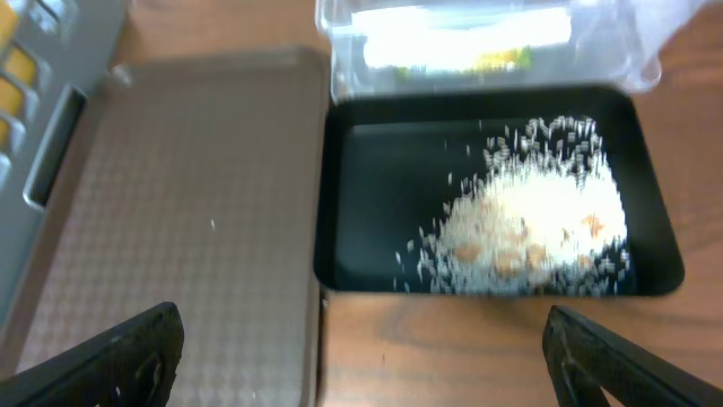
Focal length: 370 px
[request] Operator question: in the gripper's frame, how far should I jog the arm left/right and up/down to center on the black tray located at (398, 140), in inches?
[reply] right: 1.5 inches and down: 1.0 inches
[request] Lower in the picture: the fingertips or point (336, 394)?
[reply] point (336, 394)
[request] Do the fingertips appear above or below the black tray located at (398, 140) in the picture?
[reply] below
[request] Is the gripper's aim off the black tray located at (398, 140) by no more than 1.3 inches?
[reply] no
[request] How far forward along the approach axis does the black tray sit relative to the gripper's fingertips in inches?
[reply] 11.5 inches
